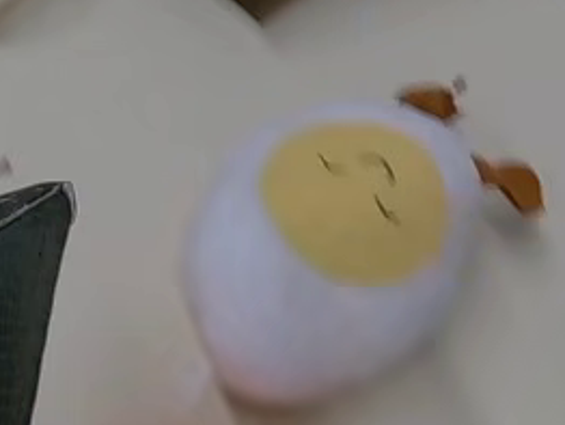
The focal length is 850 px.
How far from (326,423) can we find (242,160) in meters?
0.071

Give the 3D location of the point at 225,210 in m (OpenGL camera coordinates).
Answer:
(-0.013, 0.001, -0.187)

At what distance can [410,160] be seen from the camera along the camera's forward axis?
194mm

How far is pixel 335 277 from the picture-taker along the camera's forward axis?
0.180 m

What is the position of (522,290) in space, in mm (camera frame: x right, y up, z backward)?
(67, -21, -237)

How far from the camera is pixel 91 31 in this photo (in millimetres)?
258

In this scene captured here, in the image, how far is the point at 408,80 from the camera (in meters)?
0.269

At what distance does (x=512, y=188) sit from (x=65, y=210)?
16.3 cm

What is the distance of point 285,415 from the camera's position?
21.6 centimetres

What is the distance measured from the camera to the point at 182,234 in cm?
23.0

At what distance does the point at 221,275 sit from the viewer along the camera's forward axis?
0.181 meters

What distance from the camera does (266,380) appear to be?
183mm

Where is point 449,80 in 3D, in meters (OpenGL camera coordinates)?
(0.055, 0.043, -0.274)

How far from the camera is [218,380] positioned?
8.50 inches
